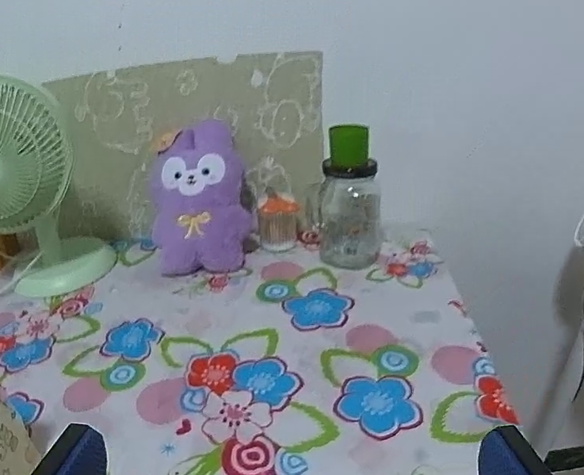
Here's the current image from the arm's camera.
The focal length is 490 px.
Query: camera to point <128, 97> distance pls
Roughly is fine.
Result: 71cm from the camera.
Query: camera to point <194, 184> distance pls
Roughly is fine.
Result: 66cm from the camera.
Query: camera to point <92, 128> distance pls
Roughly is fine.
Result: 73cm from the camera.
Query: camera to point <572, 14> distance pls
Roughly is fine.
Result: 63cm from the camera.
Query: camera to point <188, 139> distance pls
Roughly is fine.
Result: 70cm from the camera.
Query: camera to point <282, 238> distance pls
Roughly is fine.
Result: 72cm from the camera.
